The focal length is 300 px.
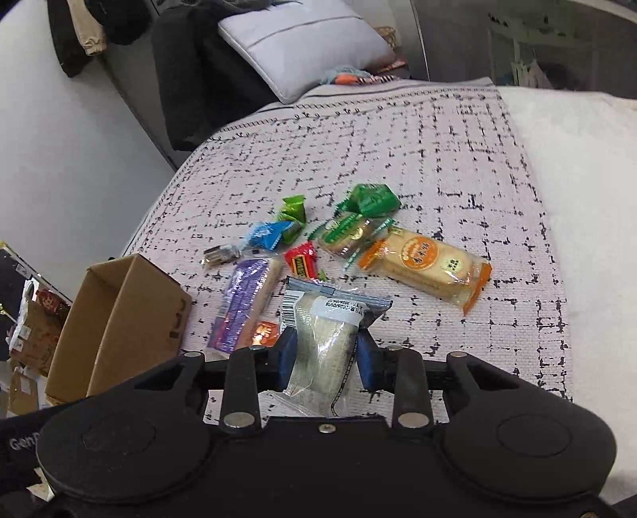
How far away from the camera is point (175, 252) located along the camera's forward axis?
0.421 metres

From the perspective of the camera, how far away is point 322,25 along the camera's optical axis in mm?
559

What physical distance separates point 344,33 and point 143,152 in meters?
1.321

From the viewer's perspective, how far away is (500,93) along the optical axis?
0.381 metres

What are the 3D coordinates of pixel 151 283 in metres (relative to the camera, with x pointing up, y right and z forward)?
(-0.023, -0.191, 0.284)

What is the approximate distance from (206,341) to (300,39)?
0.644 m

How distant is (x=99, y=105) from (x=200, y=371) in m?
1.705

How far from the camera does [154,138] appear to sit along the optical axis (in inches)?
54.63

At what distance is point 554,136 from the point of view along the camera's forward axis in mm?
301

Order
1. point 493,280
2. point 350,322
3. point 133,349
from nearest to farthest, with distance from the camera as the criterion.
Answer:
point 350,322
point 493,280
point 133,349

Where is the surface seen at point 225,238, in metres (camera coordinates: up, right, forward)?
(0.035, -0.140, 0.397)

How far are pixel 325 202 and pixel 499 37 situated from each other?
2.455 feet

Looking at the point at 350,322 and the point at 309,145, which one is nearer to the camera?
the point at 350,322

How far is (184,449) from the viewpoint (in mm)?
44

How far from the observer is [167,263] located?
41.4cm

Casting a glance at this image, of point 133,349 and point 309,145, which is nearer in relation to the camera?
point 133,349

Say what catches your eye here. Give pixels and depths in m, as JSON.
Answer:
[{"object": "box", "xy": [119, 323], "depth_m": 0.238}, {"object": "pale wrapped snack", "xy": [327, 342], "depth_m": 0.131}, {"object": "orange cracker pack", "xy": [424, 264], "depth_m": 0.229}]

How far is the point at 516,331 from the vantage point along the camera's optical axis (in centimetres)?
19.7
